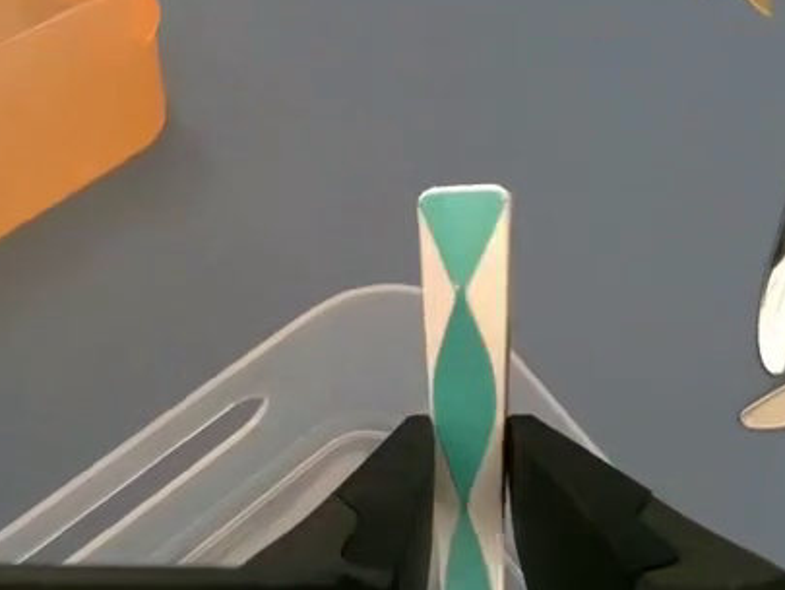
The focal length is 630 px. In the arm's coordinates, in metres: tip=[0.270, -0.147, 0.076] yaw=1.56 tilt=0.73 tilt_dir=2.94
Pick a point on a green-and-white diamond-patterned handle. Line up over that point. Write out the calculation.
Green-and-white diamond-patterned handle: pixel (466, 210)
Spot straight below the gripper: (466, 439)
Gap right in the picture ≈ -0.005 m
Gap up in the picture ≈ 0.031 m
Picture right, in the arm's axes = (cos(yaw), sin(yaw)) = (cos(1.56), sin(1.56)) = (0.011, 1.000)
Picture up, in the arm's axes = (-sin(yaw), cos(yaw)) = (-1.000, 0.011)
Move = gap right * picture right + gap up * picture up = -0.005 * (0.011, 1.000) + 0.031 * (-1.000, 0.011) = (-0.031, -0.005) m
Target = tip + move = (0.270, -0.147) + (-0.031, -0.005) = (0.239, -0.152) m
Distance to move = sqrt((-0.031)^2 + (-0.005)^2) = 0.031 m
Lined up before moving (within 0.02 m)? 0.031 >= 0.02, so no
